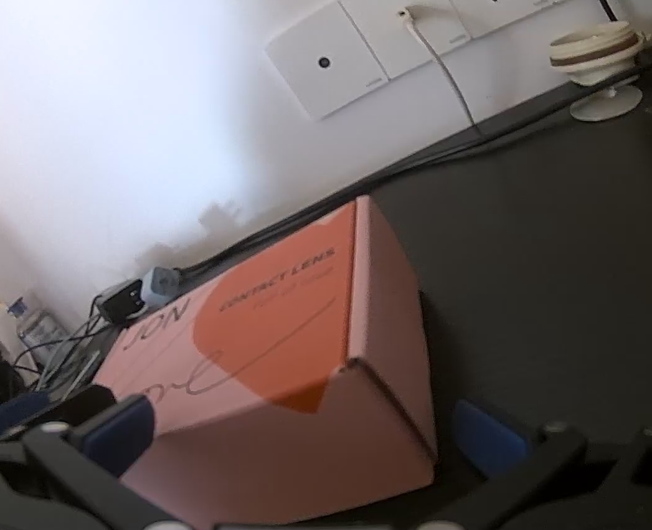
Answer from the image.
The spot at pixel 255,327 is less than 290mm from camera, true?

yep

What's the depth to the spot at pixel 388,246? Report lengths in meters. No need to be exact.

0.20m

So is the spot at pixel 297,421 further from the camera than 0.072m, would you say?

yep

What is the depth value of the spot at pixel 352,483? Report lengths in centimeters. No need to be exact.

14cm

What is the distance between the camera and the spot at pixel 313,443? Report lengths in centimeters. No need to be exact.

13cm

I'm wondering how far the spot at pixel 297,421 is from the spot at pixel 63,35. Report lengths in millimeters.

517mm

